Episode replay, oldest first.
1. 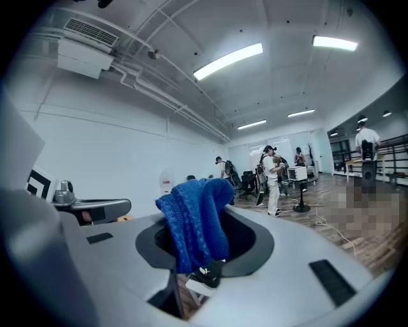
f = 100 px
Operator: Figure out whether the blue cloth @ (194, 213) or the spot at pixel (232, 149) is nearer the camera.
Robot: The blue cloth @ (194, 213) is closest.
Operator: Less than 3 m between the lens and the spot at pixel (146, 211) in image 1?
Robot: yes
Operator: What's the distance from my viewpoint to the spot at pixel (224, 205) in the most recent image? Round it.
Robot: 0.1 m or so.
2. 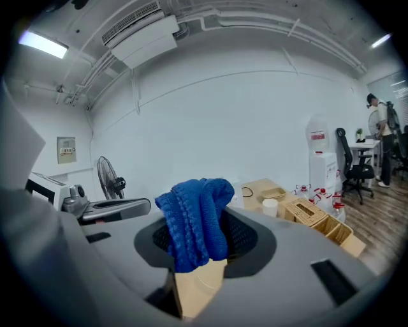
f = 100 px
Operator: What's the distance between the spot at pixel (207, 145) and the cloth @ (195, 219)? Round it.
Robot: They're about 1.1 m apart.
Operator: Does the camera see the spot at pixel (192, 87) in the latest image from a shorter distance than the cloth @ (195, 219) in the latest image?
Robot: no
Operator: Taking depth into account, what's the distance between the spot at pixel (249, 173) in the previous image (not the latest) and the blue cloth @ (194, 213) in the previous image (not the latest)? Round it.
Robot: Looks like 3.2 m.
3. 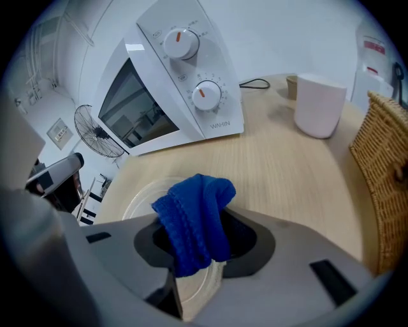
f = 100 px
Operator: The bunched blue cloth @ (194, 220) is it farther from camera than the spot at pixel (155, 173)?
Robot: no
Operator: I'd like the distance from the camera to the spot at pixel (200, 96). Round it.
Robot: Depth: 0.1 m.
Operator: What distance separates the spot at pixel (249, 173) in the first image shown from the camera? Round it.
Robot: Approximately 2.9 m.
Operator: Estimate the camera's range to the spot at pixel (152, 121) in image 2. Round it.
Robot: It's 1.3 m away.
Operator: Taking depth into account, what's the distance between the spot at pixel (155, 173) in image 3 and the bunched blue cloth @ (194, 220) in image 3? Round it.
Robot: Just about 0.2 m.
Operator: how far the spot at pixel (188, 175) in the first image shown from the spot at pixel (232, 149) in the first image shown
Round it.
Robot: Just about 2.8 m.
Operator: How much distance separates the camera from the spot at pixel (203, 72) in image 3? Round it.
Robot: I'd say 0.1 m.
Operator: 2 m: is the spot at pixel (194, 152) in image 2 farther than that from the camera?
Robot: no
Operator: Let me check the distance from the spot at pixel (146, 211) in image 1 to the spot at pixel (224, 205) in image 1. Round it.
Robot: Around 2.0 m, point to point.
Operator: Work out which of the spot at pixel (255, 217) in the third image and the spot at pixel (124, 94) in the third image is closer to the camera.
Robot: The spot at pixel (255, 217) in the third image, I think.
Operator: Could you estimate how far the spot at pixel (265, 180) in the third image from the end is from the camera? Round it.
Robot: Looks like 1.8 m.
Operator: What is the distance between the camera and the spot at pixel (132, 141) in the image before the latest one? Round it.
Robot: Depth: 1.4 m.
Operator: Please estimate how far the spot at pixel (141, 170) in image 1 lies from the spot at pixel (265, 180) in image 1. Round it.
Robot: It's about 2.4 m.
